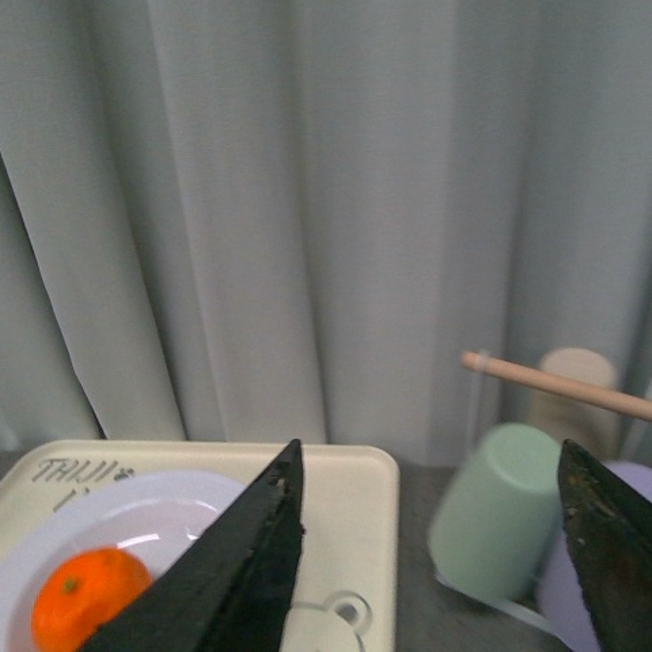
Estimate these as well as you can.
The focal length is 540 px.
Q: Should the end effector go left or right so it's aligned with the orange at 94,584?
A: left
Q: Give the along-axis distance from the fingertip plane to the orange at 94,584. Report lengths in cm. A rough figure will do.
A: 15
